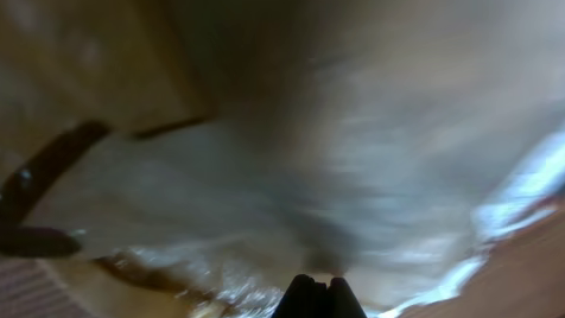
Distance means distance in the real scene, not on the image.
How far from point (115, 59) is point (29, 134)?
0.02 m

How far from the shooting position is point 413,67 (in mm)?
90

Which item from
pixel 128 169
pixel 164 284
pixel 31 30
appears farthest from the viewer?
pixel 164 284

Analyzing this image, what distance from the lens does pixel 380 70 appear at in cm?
8.8

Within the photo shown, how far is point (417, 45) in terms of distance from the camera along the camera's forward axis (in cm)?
8.6

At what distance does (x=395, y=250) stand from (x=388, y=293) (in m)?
0.03

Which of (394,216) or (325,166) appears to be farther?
(394,216)

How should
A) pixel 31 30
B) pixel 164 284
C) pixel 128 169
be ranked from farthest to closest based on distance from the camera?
pixel 164 284, pixel 128 169, pixel 31 30

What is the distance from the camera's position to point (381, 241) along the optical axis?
13.4 centimetres

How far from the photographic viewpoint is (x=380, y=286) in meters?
0.15

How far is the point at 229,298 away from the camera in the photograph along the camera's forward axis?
127 millimetres

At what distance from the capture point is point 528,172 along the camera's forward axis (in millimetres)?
135

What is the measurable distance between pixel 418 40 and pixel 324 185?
46mm

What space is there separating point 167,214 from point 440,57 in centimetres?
7.7

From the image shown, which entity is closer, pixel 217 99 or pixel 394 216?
pixel 217 99

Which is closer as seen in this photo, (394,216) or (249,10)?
(249,10)

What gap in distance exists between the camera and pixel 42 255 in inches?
3.78

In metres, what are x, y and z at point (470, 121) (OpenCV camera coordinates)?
(0.056, -0.011, 0.109)

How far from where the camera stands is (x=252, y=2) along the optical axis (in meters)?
0.07

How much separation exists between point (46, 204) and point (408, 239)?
112mm

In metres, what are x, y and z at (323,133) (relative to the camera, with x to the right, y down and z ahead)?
(0.010, -0.006, 0.096)

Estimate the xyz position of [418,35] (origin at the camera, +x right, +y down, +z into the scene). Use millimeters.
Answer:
(31, -28, 84)
